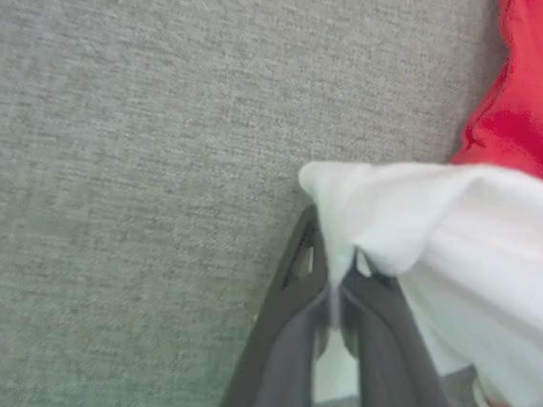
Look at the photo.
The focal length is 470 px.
### Check whether the white sleeve at column 520, row 296 lies at a greater depth than the point at column 19, row 49.
no

### What's the depth to the point at column 155, row 326? Reply in plain English.
Along the camera's viewing axis, the point at column 155, row 326 is 4.3 inches out.

### The point at column 3, row 306 — depth? Reply in plain English.
From the viewpoint of this photo, the point at column 3, row 306 is 4.1 inches away.

